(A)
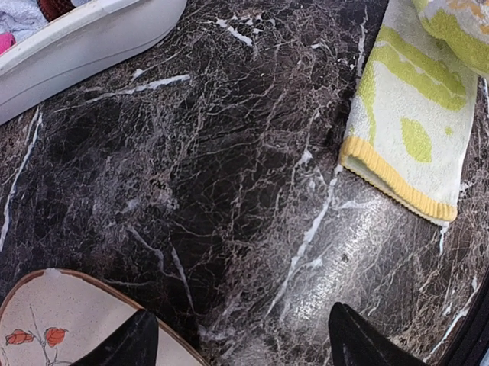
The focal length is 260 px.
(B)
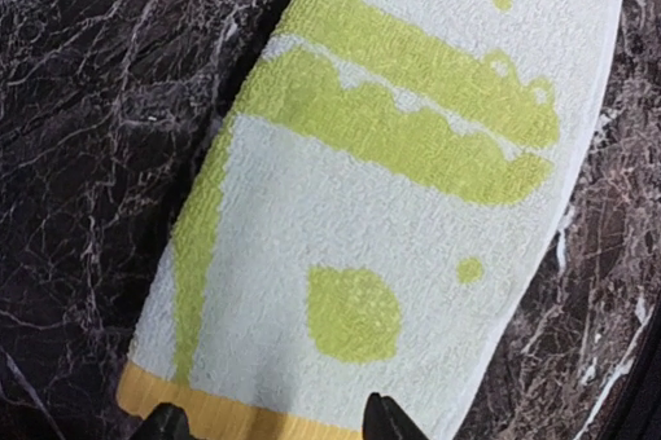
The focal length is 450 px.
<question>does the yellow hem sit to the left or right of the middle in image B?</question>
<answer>left</answer>
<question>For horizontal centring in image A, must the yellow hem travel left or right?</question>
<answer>left</answer>
